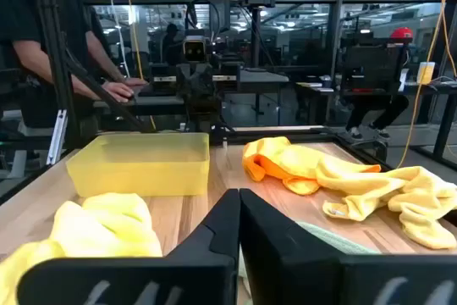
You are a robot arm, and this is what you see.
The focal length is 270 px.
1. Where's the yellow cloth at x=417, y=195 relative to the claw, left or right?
right
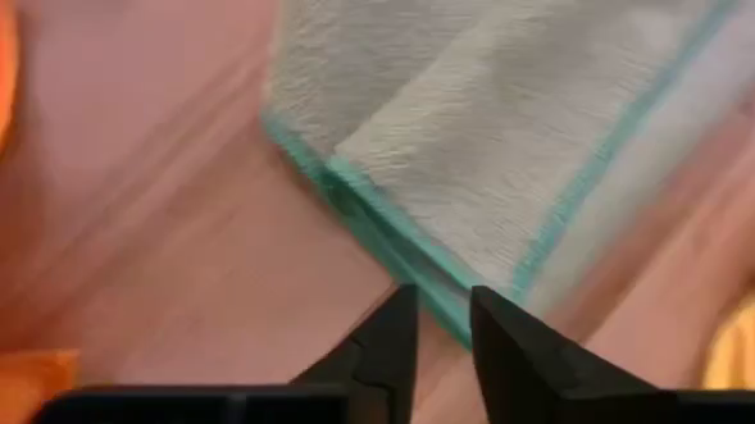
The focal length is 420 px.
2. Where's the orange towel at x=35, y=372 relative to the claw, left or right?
left
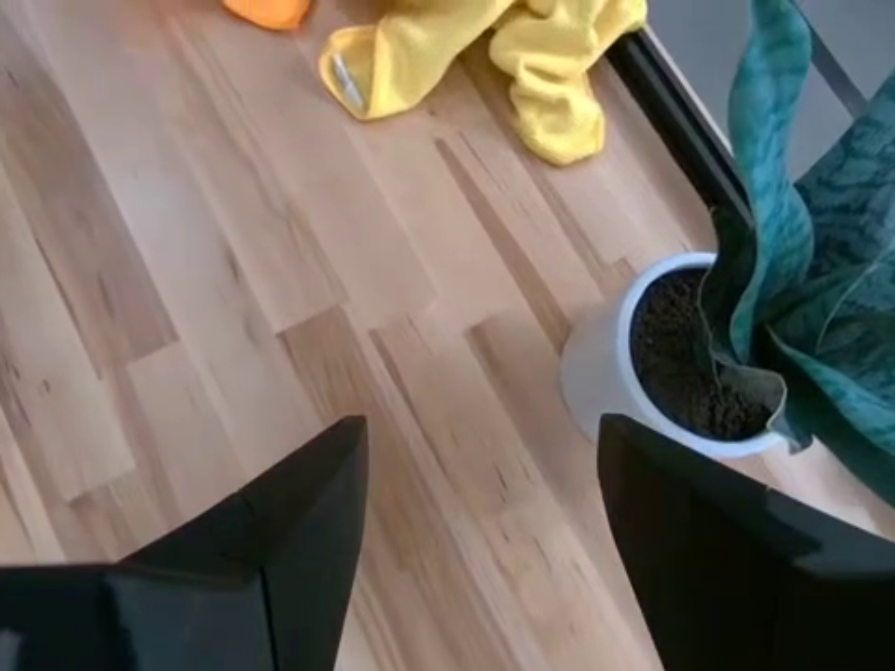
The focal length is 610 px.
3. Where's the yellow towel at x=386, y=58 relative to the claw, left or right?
left
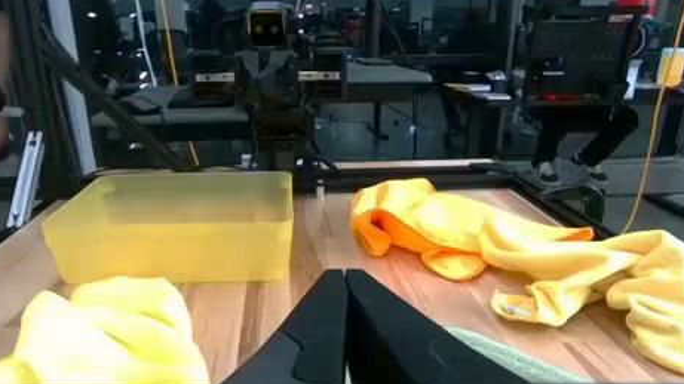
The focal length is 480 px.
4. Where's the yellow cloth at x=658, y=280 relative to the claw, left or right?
right
